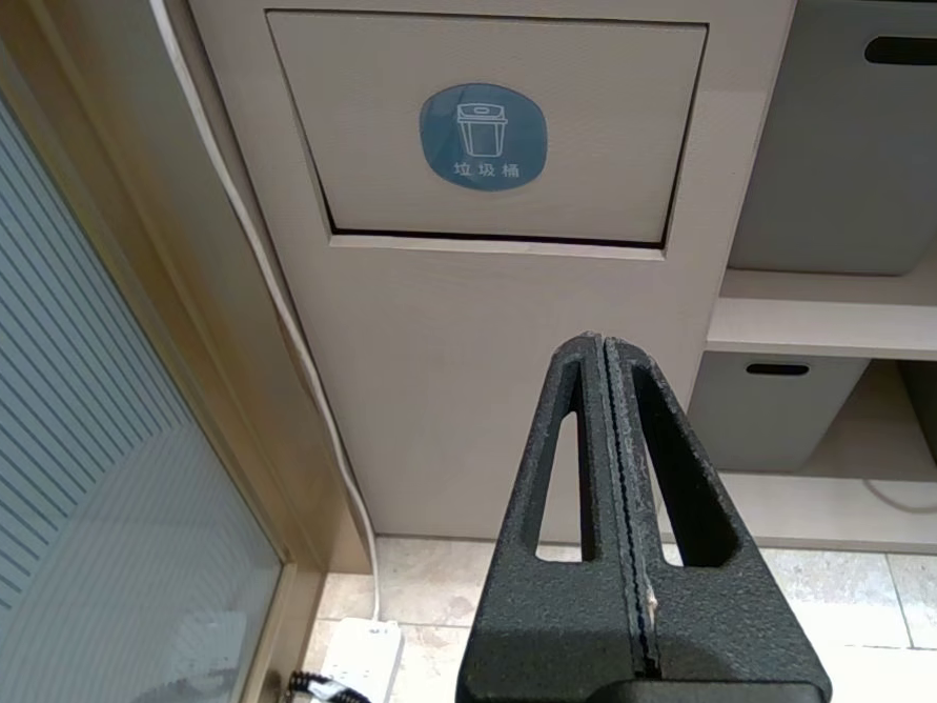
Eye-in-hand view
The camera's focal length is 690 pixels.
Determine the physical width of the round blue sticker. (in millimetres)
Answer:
99
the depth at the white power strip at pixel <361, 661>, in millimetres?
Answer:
902
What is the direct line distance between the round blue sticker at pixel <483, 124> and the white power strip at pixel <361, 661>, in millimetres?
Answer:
699
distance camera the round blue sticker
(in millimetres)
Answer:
531
